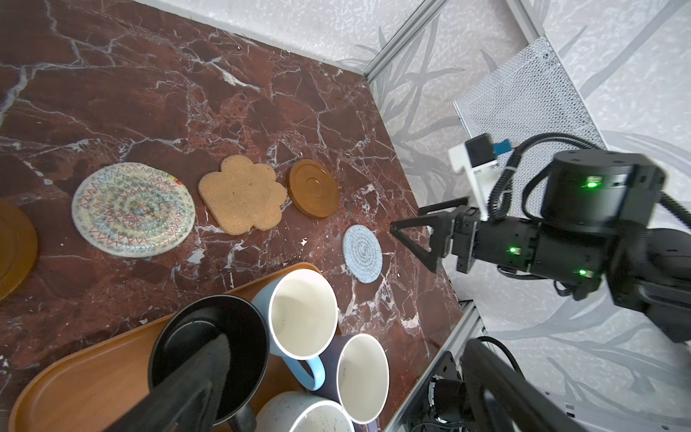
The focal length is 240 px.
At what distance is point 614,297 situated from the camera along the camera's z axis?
0.727 ft

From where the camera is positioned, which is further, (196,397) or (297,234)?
(297,234)

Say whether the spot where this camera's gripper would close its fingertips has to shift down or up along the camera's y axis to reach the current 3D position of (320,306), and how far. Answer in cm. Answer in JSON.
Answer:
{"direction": "down", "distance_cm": 5.0}

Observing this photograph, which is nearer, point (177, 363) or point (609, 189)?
point (609, 189)

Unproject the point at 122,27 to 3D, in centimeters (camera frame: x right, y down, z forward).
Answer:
(-30.5, -24.0, 33.2)

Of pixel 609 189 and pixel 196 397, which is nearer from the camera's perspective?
pixel 196 397

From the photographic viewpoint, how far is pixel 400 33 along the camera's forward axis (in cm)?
68.6

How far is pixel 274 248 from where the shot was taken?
1.217 feet

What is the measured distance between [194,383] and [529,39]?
2.365ft

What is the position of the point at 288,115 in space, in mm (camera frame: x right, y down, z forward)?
(-110, -184, 481)

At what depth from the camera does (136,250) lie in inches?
10.27

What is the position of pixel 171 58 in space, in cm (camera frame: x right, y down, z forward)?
(-25.9, -21.9, 36.3)

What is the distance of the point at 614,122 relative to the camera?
18.34 inches

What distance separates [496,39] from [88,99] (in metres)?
0.76

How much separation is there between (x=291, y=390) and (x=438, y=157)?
2.087ft

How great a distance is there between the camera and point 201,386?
0.08 meters

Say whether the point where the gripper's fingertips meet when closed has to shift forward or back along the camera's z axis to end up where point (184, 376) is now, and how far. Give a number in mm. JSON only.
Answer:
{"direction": "back", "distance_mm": 22}

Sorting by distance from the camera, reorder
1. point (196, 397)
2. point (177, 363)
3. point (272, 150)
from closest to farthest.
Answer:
point (196, 397) → point (177, 363) → point (272, 150)

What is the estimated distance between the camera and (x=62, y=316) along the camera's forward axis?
0.22 metres

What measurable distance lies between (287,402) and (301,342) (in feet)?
0.18

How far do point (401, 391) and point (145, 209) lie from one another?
0.47m

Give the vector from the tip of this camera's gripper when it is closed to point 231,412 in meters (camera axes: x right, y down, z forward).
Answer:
(-0.087, 0.093, 0.095)

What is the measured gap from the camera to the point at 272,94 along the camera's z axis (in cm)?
47.0

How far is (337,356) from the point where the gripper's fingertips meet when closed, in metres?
0.22

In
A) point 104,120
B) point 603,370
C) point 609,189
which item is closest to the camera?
point 609,189

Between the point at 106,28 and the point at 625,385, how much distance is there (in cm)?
110.4

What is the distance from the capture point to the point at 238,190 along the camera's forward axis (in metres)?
0.36
